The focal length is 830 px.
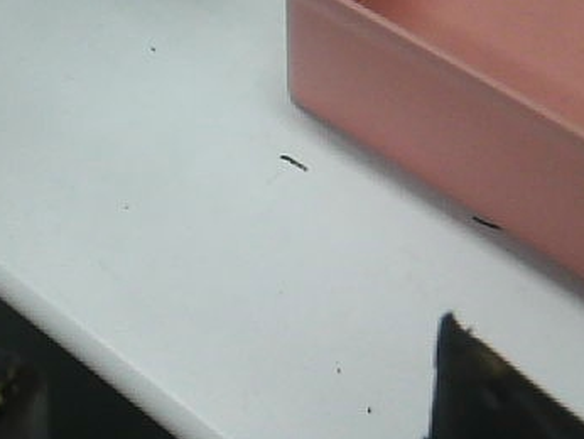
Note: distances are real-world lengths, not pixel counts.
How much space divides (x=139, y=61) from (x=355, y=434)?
22.0cm

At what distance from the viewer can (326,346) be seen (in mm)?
380

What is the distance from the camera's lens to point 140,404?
36.7cm

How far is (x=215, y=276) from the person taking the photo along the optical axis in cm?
38.9

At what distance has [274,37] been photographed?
1.492 ft

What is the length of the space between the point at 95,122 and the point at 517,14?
0.787 ft

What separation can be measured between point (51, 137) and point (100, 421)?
787 mm

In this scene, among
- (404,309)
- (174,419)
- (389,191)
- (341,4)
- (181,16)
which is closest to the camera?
(341,4)

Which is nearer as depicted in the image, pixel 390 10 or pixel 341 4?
pixel 341 4

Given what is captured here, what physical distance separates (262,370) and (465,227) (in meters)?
0.12

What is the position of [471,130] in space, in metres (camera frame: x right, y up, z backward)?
(0.075, 0.038, -0.358)

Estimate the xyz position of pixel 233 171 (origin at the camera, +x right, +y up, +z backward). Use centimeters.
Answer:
(-2.9, 2.4, -41.5)

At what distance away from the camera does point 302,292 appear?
39.0cm

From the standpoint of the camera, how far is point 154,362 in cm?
36.8

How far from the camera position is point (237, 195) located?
0.41 m

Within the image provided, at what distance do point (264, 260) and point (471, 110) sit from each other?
11.8cm

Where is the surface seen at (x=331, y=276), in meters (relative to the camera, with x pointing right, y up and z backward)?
(0.018, -0.026, -0.396)

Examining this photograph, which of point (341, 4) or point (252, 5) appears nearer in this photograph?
point (341, 4)

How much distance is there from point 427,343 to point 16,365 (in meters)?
0.30

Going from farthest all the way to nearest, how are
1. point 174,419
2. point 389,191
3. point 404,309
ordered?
point 389,191 → point 404,309 → point 174,419

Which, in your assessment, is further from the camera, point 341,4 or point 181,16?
point 181,16

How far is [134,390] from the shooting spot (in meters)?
0.37

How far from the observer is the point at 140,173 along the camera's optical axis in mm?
409
